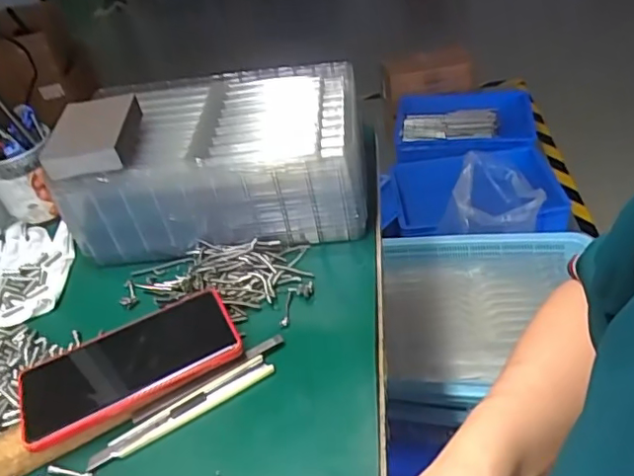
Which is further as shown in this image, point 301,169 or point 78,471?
point 301,169

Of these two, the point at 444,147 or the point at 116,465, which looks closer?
the point at 116,465

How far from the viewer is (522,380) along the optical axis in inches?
12.28

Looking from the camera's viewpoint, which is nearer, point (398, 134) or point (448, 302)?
point (448, 302)

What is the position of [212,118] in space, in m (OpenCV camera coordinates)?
(-0.097, -0.112, 0.538)

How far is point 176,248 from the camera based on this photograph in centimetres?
54.6

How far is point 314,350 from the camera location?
45.0 centimetres

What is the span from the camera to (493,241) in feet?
2.88

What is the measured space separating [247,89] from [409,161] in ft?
3.35

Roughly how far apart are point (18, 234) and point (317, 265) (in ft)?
1.01

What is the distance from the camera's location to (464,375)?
74.7cm

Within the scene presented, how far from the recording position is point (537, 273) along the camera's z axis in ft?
2.70

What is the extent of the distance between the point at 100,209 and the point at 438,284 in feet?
1.67

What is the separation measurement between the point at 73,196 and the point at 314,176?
8.23 inches

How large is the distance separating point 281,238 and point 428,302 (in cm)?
35.0

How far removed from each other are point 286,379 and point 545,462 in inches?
7.81

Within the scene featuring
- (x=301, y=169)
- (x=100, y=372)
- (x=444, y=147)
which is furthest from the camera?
(x=444, y=147)

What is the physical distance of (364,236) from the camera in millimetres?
539

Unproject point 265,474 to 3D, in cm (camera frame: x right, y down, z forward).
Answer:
(-3.4, 15.6, 37.9)

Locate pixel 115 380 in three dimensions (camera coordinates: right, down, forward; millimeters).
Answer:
(-277, 196, 792)

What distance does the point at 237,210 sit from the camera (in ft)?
1.69

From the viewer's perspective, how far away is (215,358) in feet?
1.41

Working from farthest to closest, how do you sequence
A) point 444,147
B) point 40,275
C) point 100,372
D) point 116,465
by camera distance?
point 444,147, point 100,372, point 40,275, point 116,465
